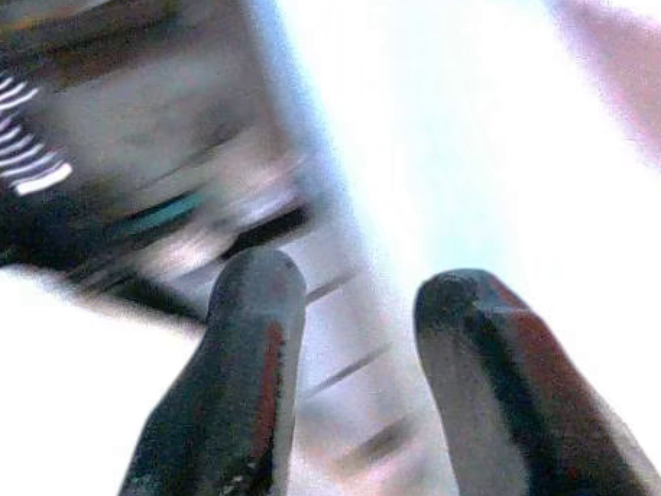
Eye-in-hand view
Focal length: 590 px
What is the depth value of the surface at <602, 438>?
6.2 centimeters

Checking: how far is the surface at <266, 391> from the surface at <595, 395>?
3.7 centimeters

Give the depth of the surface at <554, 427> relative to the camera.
6.2 centimeters

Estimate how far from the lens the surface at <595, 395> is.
6.7 centimeters

